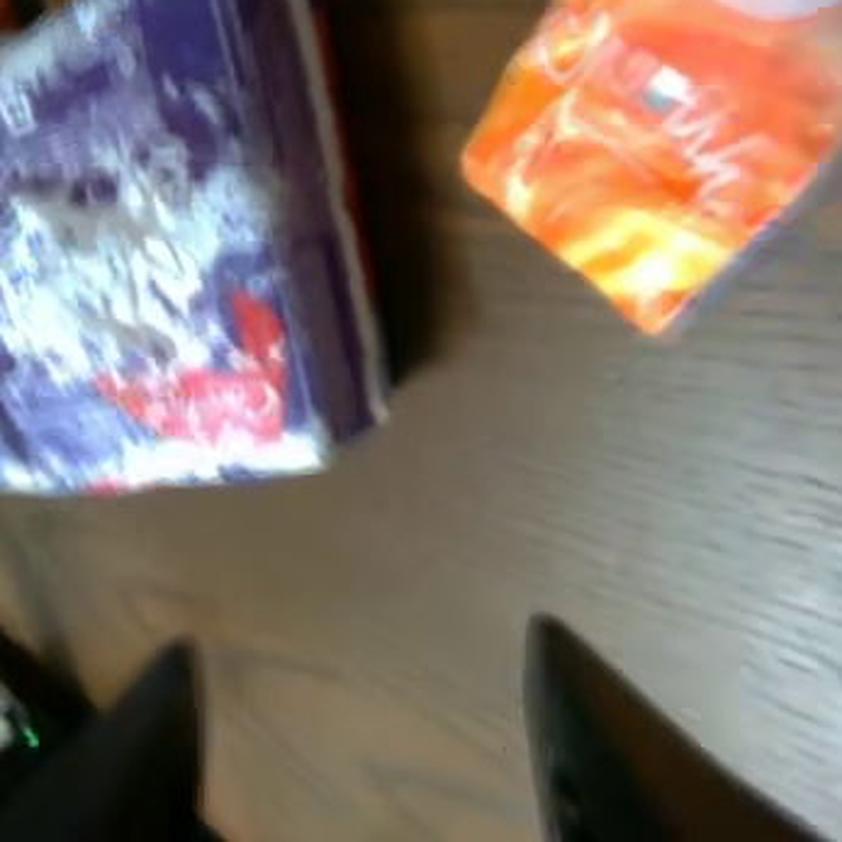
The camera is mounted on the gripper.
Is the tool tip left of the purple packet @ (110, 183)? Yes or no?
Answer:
No
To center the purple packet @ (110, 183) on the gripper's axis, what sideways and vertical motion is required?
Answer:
Left by 0.052 metres, then up by 0.043 metres
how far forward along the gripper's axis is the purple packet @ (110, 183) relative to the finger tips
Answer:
0.107 metres
